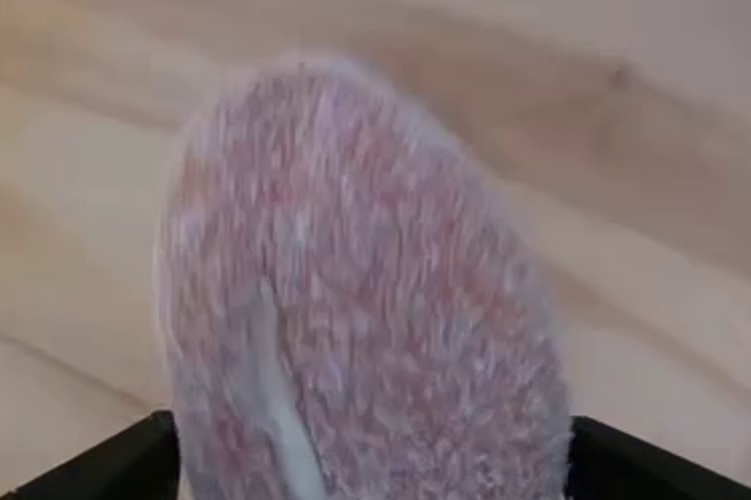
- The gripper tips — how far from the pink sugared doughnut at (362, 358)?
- 18 millimetres.
